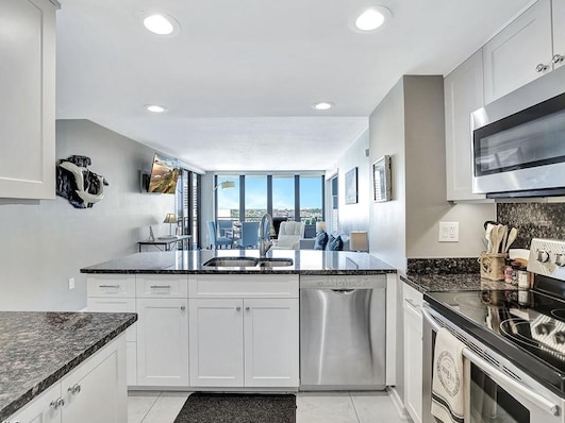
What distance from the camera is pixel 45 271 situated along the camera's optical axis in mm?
3664

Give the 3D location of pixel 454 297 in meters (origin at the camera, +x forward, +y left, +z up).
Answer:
(1.62, -0.83, -0.41)

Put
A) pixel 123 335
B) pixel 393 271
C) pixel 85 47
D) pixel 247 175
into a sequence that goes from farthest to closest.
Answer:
1. pixel 247 175
2. pixel 393 271
3. pixel 85 47
4. pixel 123 335

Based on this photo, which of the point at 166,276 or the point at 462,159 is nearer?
the point at 462,159

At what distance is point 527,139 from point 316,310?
5.23ft

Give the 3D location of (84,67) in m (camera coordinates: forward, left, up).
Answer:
(2.13, 1.21, 0.89)

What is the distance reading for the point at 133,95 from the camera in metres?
2.62

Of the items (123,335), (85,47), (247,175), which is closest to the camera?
(123,335)

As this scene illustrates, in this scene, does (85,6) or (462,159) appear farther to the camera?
(462,159)

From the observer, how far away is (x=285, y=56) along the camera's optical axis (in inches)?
77.0

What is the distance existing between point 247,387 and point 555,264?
1990 mm

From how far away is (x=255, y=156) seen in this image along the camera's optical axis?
7.32 m

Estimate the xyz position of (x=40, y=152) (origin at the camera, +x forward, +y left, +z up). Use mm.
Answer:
(1352, 938, 230)

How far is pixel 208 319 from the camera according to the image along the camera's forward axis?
239 centimetres

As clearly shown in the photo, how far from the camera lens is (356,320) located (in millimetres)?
2376

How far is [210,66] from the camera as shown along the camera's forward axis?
209 centimetres

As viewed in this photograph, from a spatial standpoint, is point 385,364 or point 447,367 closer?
point 447,367

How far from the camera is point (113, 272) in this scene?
2406 millimetres

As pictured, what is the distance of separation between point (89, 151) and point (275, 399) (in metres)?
3.72

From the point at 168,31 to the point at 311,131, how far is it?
346cm

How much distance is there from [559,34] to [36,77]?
1997 mm

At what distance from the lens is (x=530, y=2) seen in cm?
143

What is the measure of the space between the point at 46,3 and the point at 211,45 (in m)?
0.72
